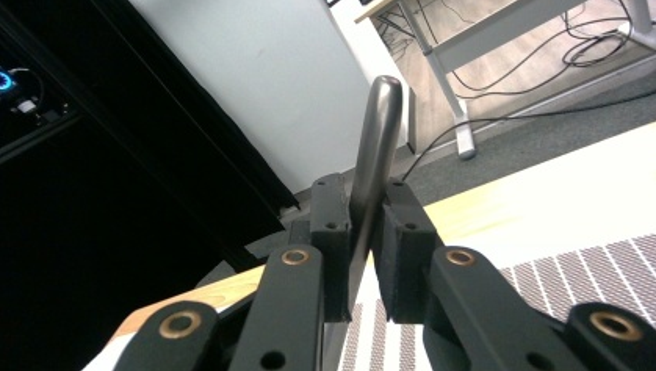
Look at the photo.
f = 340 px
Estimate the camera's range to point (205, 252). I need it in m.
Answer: About 1.678 m from the camera.
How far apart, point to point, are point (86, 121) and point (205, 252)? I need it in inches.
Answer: My estimate is 30.1 in.
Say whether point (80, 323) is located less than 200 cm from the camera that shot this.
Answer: yes
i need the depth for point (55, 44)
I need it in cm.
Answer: Around 123.8 cm.
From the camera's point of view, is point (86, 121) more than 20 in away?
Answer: yes
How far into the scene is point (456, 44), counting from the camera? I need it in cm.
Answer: I'd estimate 155.9 cm.
